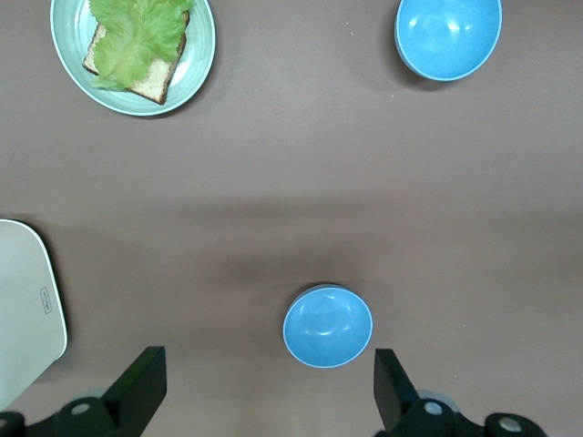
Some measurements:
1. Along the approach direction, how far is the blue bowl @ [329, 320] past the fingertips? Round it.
39 centimetres more.
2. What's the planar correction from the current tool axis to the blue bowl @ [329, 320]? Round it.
In the gripper frame, pointing the fingers straight at the blue bowl @ [329, 320] calls for a shift of 7 centimetres to the right and 13 centimetres down.
